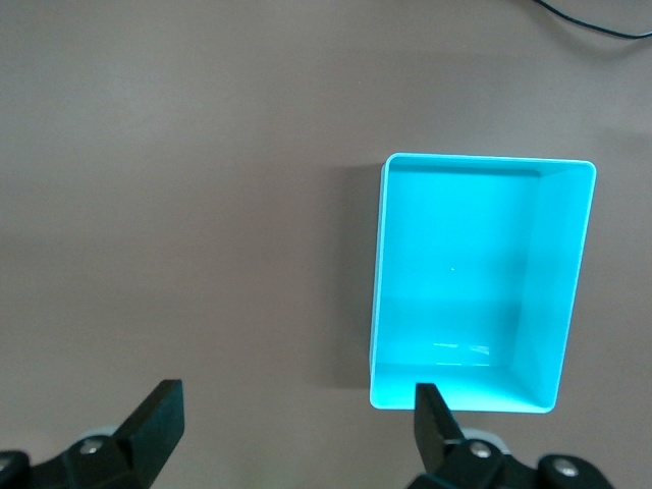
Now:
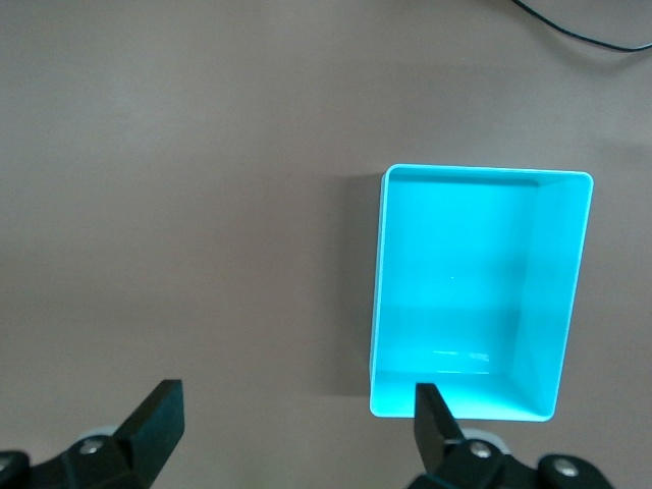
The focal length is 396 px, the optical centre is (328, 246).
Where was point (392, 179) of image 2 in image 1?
[392, 169]
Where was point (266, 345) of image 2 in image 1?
[265, 338]
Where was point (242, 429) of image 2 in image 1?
[242, 421]
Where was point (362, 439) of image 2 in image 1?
[362, 432]
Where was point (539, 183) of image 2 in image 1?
[541, 173]
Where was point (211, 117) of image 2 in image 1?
[208, 107]
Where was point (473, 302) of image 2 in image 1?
[473, 293]
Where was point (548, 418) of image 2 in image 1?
[549, 409]
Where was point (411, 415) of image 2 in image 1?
[411, 408]
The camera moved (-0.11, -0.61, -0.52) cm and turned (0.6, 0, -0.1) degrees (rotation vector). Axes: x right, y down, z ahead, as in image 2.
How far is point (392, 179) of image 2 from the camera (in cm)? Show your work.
Match in image 1: (392, 169)
Lens distortion: small
With the camera's turn undone = (392, 169) rotated by (-0.6, 0, 0.1) degrees = (392, 173)
Shift in y = 173 - 179 = -6 px, too small to triangulate
Depth by eye ≈ 54.7 cm
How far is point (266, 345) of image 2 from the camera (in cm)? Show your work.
Match in image 1: (265, 338)
Lens distortion: small
With the camera's turn undone = (265, 338) rotated by (-0.6, 0, 0.1) degrees = (265, 342)
Shift in y = 342 - 345 = -3 px, too small to triangulate
Depth by eye ≈ 59.4 cm
